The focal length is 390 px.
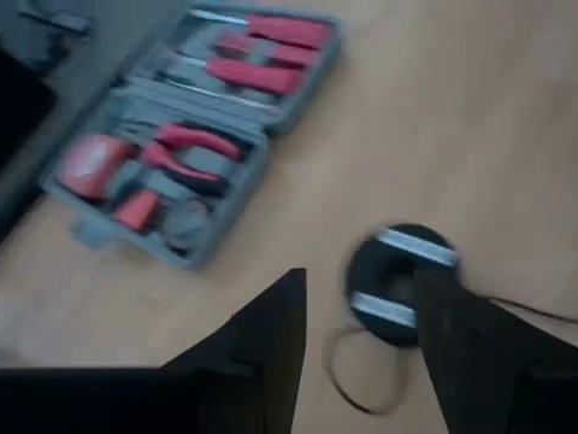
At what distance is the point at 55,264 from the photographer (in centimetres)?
36.7

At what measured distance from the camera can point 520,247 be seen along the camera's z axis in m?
0.230

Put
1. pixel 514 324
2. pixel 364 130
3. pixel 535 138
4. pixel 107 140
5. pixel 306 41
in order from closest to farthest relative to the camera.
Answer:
pixel 514 324
pixel 535 138
pixel 364 130
pixel 306 41
pixel 107 140

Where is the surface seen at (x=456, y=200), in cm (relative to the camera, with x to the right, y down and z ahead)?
(11.5, -1.1, 25.7)

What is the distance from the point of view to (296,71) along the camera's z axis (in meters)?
0.330

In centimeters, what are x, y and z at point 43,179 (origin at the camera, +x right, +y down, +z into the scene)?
(-23.3, -3.6, 39.3)

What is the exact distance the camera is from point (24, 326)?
34.9 cm

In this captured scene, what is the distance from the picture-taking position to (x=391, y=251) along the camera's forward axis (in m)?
0.224

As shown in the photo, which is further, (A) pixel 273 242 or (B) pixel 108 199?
(B) pixel 108 199

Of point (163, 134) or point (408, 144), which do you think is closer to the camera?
point (408, 144)

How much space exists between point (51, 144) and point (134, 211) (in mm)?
159

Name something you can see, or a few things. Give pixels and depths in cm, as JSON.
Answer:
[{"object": "spool", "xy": [384, 303], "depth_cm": 21.2}]

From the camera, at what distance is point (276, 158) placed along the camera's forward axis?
32.8 centimetres

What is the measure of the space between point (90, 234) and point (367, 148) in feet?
0.754

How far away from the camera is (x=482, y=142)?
0.268 m

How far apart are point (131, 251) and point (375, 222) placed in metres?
0.207

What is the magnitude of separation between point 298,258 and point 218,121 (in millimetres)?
138

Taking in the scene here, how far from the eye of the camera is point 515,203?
0.242 m
